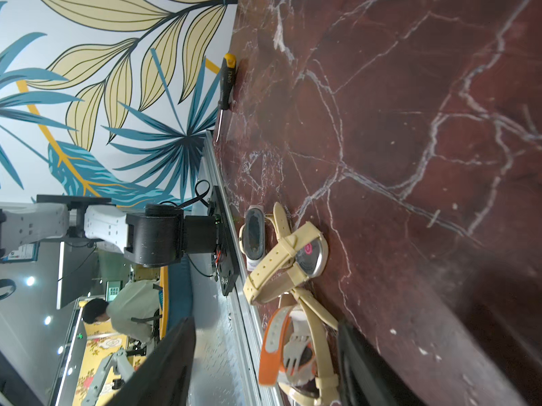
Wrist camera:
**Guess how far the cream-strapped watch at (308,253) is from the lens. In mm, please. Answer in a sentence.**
I'd estimate 183 mm.

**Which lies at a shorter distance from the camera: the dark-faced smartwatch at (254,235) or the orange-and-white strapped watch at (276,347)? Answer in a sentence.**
The orange-and-white strapped watch is nearer the lens.

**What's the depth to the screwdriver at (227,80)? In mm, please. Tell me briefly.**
Approximately 388 mm.

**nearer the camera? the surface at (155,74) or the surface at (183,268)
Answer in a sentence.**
That would be the surface at (155,74).

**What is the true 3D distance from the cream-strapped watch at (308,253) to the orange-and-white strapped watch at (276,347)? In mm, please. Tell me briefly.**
approx 68 mm

